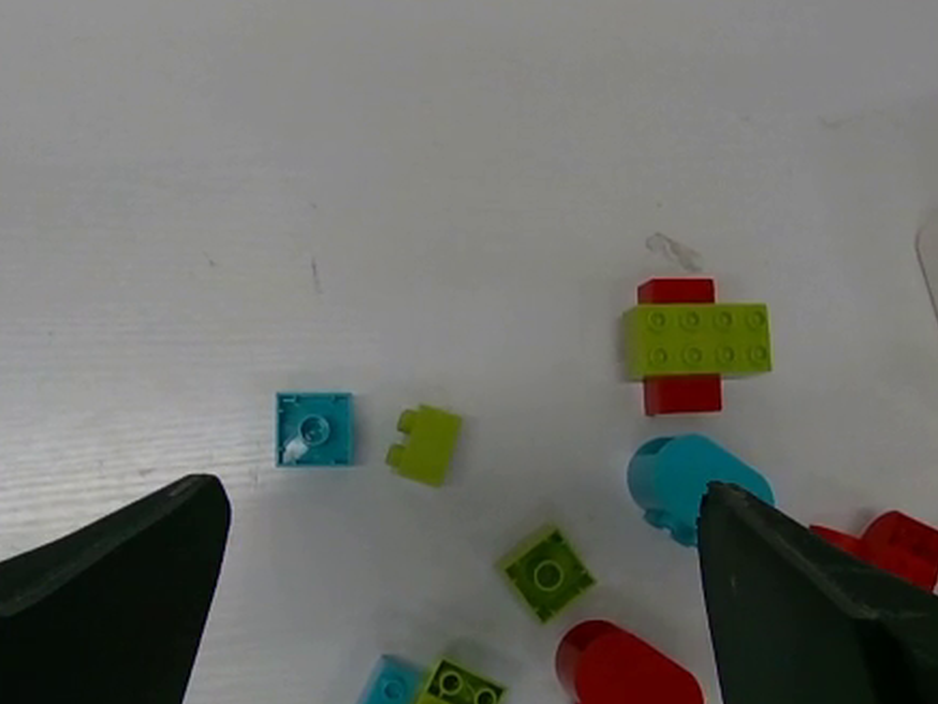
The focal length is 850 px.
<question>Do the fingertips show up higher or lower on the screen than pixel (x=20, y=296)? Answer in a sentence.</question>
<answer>The fingertips are lower in the camera image.</answer>
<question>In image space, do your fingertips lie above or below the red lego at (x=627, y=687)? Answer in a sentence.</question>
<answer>In the picture, the fingertips are above the red lego at (x=627, y=687).</answer>
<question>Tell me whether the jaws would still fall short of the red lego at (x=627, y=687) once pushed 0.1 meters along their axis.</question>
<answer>No</answer>
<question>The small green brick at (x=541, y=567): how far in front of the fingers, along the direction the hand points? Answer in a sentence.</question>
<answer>In the pointing direction, the distance still to close between the jaws and the small green brick at (x=541, y=567) is 0.100 meters.</answer>
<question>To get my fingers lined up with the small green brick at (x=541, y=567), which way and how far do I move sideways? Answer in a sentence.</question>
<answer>The left/right gap between the gripper fingers and the small green brick at (x=541, y=567) measures 0.031 meters right.</answer>
